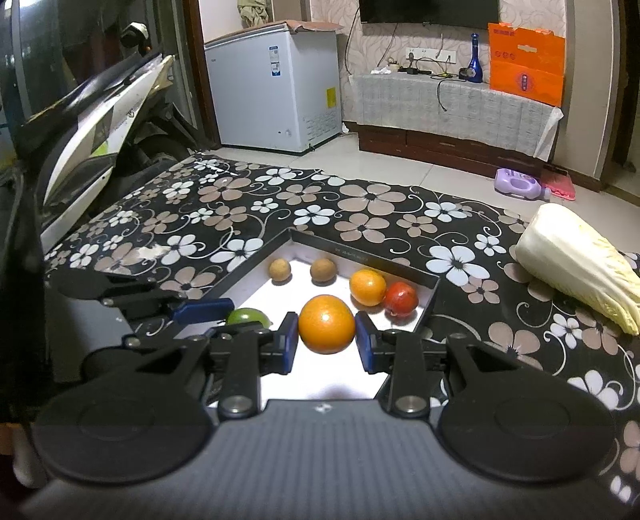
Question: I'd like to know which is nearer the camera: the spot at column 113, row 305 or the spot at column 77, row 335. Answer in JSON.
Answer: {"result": "spot at column 77, row 335"}

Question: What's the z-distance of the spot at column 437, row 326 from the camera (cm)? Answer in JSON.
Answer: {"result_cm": 25.7}

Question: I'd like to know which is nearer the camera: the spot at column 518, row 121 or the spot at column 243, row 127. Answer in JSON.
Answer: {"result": "spot at column 518, row 121"}

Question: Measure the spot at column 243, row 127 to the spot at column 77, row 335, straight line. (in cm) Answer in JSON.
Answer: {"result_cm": 212.7}

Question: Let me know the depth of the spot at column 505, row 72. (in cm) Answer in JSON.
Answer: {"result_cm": 111.4}

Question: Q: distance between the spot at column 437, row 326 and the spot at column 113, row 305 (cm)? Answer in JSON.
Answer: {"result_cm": 26.2}

